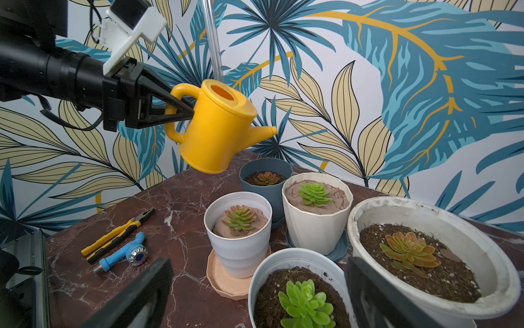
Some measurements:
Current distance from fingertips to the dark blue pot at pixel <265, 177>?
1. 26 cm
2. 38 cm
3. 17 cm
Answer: 2
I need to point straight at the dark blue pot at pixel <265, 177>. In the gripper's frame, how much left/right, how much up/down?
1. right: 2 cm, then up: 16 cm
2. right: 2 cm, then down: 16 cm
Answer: 2
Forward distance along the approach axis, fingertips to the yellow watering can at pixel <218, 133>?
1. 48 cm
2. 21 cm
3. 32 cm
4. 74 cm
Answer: 2
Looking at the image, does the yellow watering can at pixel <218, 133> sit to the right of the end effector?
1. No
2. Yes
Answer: 1
